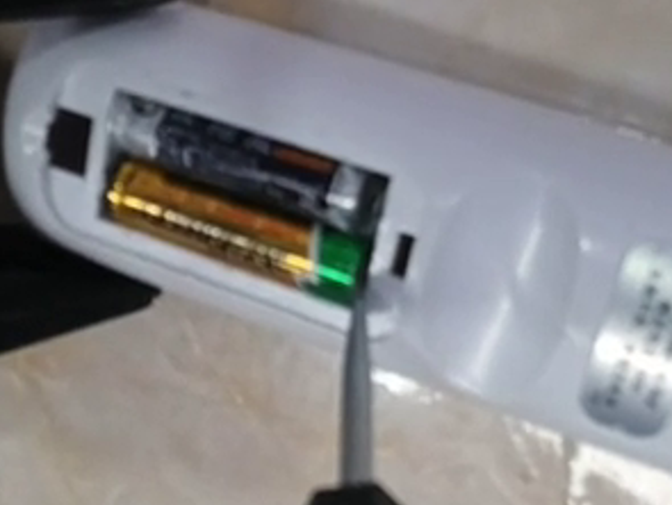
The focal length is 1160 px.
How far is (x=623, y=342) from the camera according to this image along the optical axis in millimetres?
150

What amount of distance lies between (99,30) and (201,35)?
17 millimetres

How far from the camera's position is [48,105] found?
0.178 metres

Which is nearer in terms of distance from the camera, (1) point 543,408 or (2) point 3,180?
(1) point 543,408

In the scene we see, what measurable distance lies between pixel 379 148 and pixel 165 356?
0.068 m

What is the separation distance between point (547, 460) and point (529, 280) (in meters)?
0.043

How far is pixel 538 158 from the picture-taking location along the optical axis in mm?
155

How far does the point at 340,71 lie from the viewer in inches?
6.54

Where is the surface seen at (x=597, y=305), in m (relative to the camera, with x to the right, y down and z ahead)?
(0.034, 0.007, 0.150)

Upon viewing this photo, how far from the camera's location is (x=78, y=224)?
0.182 meters

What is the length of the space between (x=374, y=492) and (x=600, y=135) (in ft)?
0.215

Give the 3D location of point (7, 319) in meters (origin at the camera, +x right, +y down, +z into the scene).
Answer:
(-0.051, 0.011, 0.175)

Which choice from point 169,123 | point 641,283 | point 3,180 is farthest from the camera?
point 3,180

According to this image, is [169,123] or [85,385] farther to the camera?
[85,385]

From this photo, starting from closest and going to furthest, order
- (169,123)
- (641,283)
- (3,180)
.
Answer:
(641,283), (169,123), (3,180)

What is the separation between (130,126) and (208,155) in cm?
1.4

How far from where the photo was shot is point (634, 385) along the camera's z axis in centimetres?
15.1

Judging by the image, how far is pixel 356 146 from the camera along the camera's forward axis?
16.1cm

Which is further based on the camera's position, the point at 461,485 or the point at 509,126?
the point at 461,485

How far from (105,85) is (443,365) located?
66mm

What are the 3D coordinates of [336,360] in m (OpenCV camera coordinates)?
(0.000, 0.018, 0.193)

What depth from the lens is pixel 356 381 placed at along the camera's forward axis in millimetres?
144

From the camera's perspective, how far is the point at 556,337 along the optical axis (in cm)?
15.3
